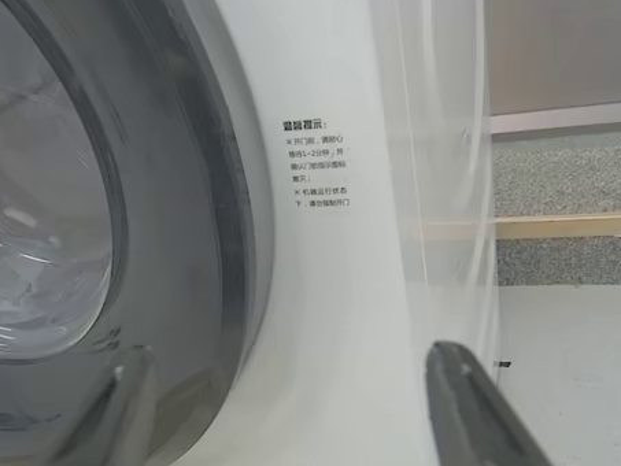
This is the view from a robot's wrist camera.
which is deeper the surface at (246,178) or the surface at (407,366)
A: the surface at (246,178)
B: the surface at (407,366)
Answer: B: the surface at (407,366)
From where this photo was taken, how far away is the surface at (278,77)?
A: 549 mm
B: 339 mm
C: 889 mm
Answer: B: 339 mm
How much distance lies between the surface at (110,69) and the surface at (246,178), point to point?
A: 83 mm
B: 304 mm
C: 128 mm
D: 197 mm
Answer: A: 83 mm
What is the true 3D distance from the surface at (425,318) to the surface at (407,366)?
A: 80 mm
B: 38 mm
C: 18 mm
D: 171 mm
Answer: B: 38 mm
Which is further off, the surface at (278,36) or the surface at (406,284)?
A: the surface at (278,36)
B: the surface at (406,284)
Answer: B: the surface at (406,284)
If you stretched a string from the surface at (278,77) straight to the surface at (406,284), how long would it be?
A: 77 mm
B: 133 mm
Answer: B: 133 mm
The surface at (110,69) or the surface at (425,318), farther from camera?
A: the surface at (425,318)
B: the surface at (110,69)
Answer: A: the surface at (425,318)
